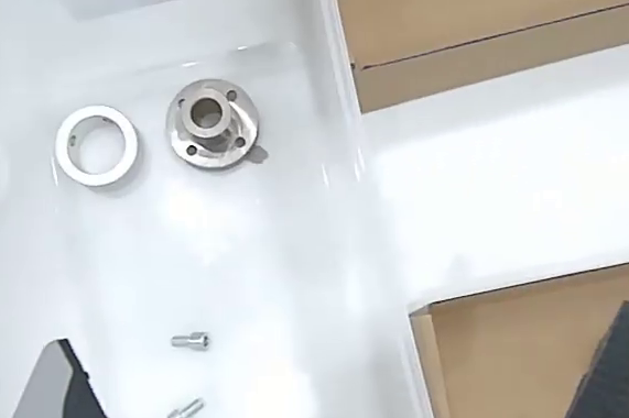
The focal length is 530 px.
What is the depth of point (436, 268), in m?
0.34
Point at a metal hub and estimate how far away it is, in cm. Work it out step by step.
Position in the image: (213, 127)
Edges: (166, 125), (258, 125)
Apparent span = 258 - 166 = 92 px
True span ~ 5.6 cm
Distance from the camera = focal length * true span / apparent span = 530 * 5.6 / 92 = 32.3 cm
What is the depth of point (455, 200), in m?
0.34
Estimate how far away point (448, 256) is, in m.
0.34
